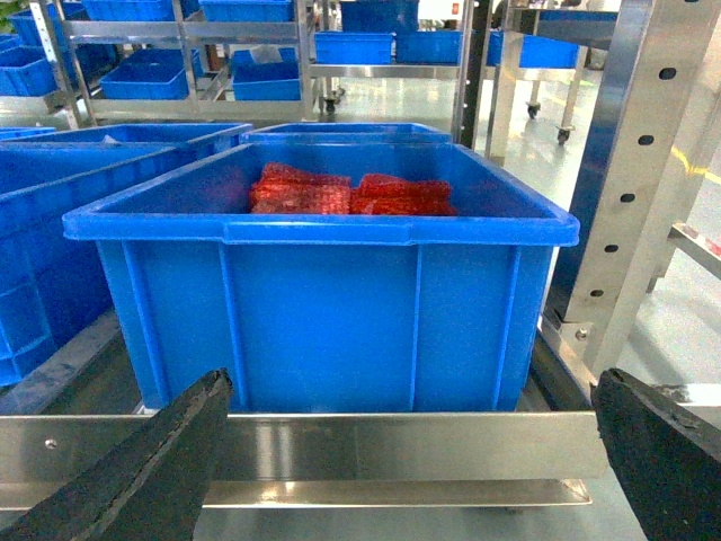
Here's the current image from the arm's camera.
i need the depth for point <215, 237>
Roughly 298 mm from the viewpoint.
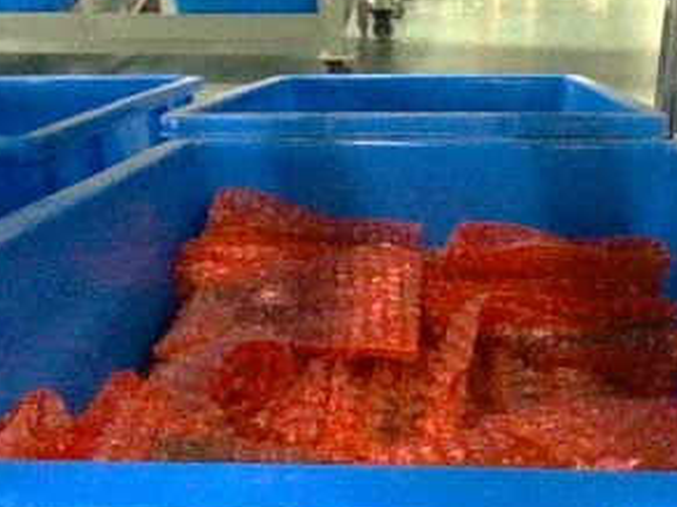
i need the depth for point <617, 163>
Roughly 631 mm from the viewpoint.
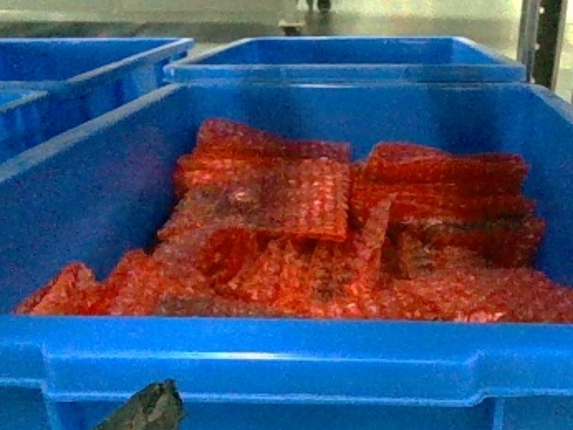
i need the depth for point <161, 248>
Roughly 462 mm from the viewpoint.
